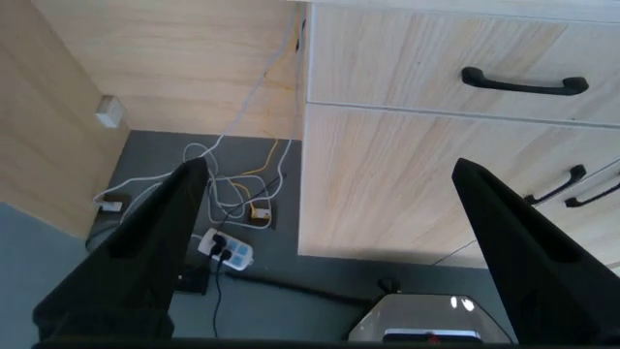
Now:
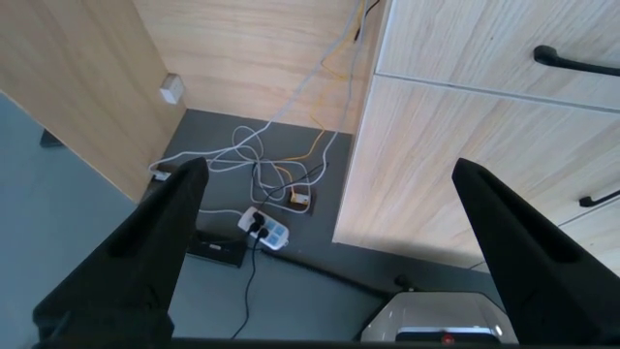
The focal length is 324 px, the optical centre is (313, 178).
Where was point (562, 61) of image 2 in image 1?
[488, 82]
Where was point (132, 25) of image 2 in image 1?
[52, 49]
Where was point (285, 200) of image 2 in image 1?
[245, 216]
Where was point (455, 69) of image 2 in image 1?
[388, 93]
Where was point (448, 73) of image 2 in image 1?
[381, 97]
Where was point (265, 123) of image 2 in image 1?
[217, 138]
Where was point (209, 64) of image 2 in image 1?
[148, 83]
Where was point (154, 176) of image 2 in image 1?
[101, 208]
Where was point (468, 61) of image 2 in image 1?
[399, 85]
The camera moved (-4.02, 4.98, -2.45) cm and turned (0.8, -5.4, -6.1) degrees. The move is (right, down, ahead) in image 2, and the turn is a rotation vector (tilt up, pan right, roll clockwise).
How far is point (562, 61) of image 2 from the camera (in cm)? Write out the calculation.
In image 1: (488, 82)
Lens distortion: small
Without the rotation = (488, 82) rotated by (-0.8, 5.4, 6.1) degrees = (539, 103)
Parallax in y = 103 - 61 = 42 px
Pixels from centre = 103 - 178 = -75 px
Depth = (focal length * move down - pixels from centre * move ahead) / parallax = (324 * 4.98 - (-75) * (-2.45)) / 42 = (1613.52 - 183.75) / 42 = 1429.77 / 42 = 34.0 cm
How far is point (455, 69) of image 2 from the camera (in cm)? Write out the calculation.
In image 1: (388, 93)
Lens distortion: small
Without the rotation = (388, 93) rotated by (-0.8, 5.4, 6.1) degrees = (429, 106)
Parallax in y = 106 - 69 = 37 px
Pixels from centre = 106 - 178 = -72 px
Depth = (focal length * move down - pixels from centre * move ahead) / parallax = (324 * 4.98 - (-72) * (-2.45)) / 37 = (1613.52 - 176.4) / 37 = 1437.12 / 37 = 38.8 cm
